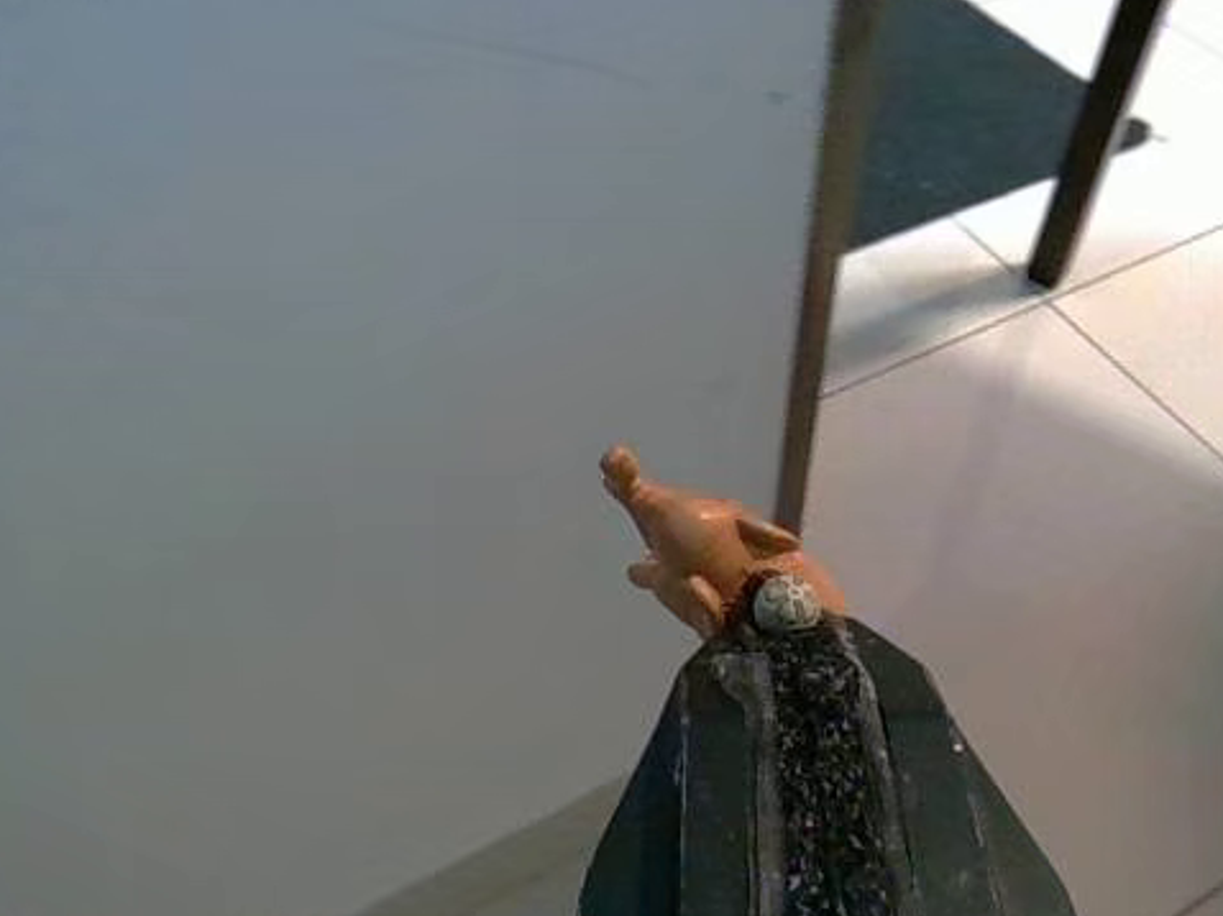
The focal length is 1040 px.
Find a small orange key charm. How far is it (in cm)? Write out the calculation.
Location: (697, 543)
Edges: (678, 615), (738, 505)
Apparent span = √((738 − 678)² + (615 − 505)²) = 125 px
Actual span ≈ 1.4 cm
Distance = focal length × actual span ÷ apparent span = 1040 × 1.4 ÷ 125 = 11.6 cm
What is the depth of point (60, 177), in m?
0.27
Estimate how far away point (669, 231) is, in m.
0.40
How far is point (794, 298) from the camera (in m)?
0.47
